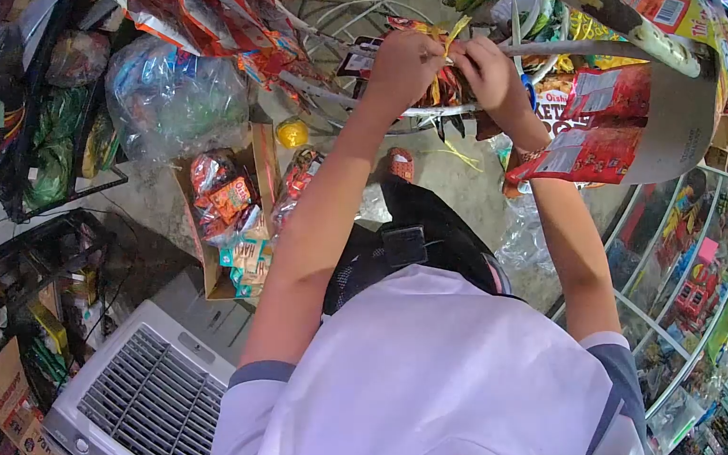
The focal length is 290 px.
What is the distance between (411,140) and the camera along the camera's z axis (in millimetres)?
1256

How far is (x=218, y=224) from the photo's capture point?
107.0 cm

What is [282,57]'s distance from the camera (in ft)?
1.242

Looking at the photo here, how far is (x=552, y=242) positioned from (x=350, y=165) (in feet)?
0.886

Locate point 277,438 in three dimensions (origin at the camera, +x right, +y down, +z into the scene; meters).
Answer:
(-0.056, 0.134, 0.145)

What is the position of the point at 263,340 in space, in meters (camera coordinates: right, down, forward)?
(-0.098, 0.107, 0.254)

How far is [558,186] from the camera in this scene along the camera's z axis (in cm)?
29.1

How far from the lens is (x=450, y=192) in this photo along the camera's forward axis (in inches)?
50.37

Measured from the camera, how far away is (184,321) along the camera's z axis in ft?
3.306

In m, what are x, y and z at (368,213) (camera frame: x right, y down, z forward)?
(0.021, -0.065, 1.336)

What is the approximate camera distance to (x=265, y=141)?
1.102 metres

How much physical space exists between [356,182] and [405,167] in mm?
984

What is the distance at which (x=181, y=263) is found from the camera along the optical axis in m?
1.377

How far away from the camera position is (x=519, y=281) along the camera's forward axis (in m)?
1.560
